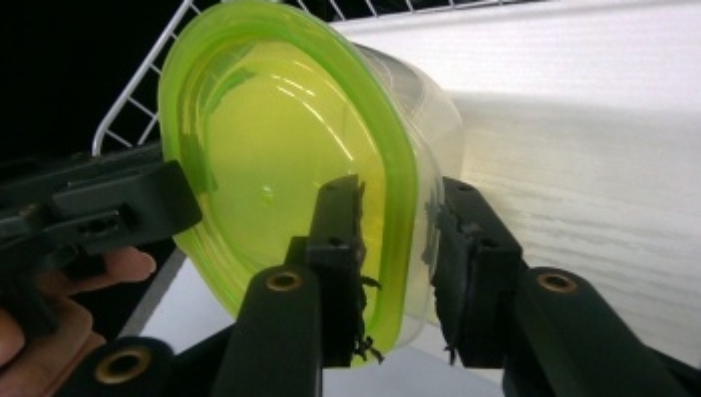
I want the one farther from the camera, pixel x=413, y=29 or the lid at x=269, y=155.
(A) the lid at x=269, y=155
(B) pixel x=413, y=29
(B) pixel x=413, y=29

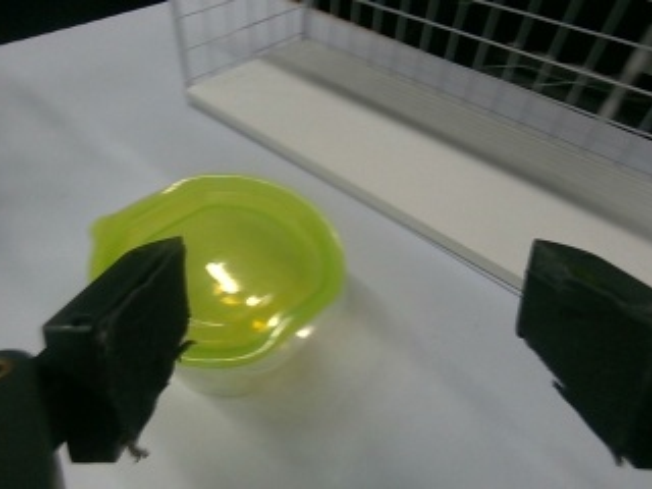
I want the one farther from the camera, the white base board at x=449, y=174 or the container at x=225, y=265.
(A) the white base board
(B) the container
(A) the white base board

